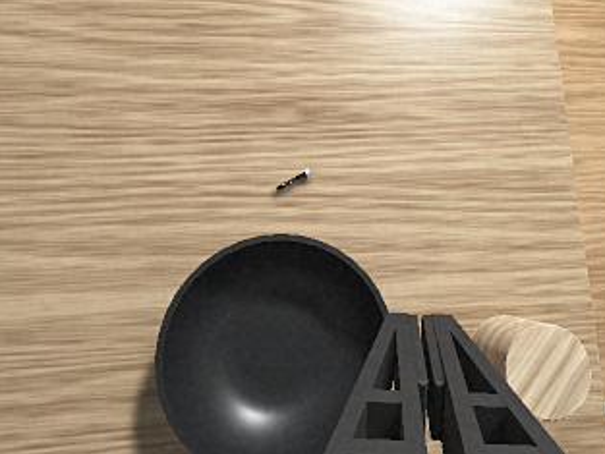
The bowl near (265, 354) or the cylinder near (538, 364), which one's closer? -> The cylinder
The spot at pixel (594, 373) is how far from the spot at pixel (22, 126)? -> 32.6 centimetres
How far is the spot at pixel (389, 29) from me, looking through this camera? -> 26.5 centimetres
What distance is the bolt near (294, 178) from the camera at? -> 25.2 centimetres
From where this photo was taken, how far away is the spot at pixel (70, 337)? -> 24.8 centimetres
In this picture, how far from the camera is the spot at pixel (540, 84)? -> 26.3 centimetres
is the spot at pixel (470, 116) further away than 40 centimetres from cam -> No
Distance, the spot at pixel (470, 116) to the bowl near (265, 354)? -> 17.0 centimetres
